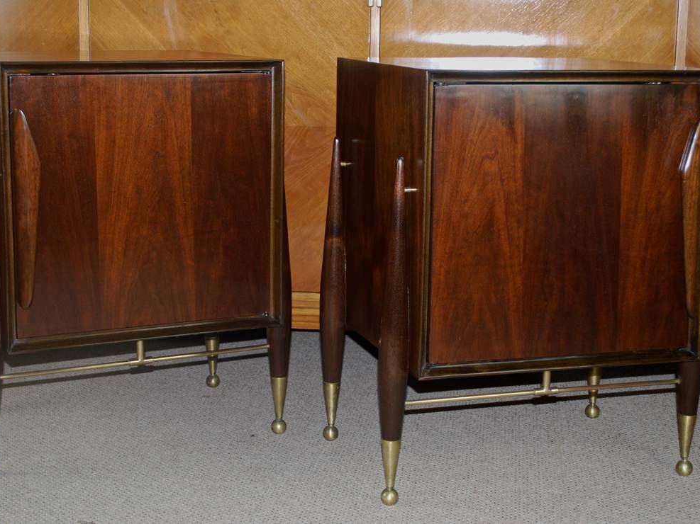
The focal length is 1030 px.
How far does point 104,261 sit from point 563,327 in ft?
2.37

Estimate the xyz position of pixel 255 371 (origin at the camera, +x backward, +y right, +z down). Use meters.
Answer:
(-2.22, -0.20, 0.24)

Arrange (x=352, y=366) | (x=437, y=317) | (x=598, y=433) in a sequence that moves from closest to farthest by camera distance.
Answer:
1. (x=437, y=317)
2. (x=598, y=433)
3. (x=352, y=366)

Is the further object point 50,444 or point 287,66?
point 287,66

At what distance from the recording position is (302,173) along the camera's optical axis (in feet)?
7.53

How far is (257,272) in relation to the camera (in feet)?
5.72

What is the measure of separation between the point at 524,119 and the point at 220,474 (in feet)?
2.47

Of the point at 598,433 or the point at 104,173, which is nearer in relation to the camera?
the point at 104,173

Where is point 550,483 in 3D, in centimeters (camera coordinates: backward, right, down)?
(-168, 32, 36)

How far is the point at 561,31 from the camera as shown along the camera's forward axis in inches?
85.5

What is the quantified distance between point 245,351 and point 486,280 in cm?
52

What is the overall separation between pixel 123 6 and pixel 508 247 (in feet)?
3.69

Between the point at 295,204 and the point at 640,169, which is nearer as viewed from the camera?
the point at 640,169

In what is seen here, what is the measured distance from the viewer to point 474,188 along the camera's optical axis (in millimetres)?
1496

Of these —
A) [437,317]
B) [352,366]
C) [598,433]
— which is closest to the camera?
[437,317]

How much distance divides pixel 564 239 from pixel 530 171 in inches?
4.7

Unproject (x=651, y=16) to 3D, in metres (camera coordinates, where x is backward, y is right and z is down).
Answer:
(-2.15, 0.62, -0.51)

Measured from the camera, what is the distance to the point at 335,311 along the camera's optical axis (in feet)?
5.84

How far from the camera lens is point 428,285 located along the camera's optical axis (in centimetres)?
152

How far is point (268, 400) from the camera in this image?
2.05 m

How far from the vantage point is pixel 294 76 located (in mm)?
2236

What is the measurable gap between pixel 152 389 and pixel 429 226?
2.79ft

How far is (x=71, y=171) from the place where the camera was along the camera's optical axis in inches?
61.4
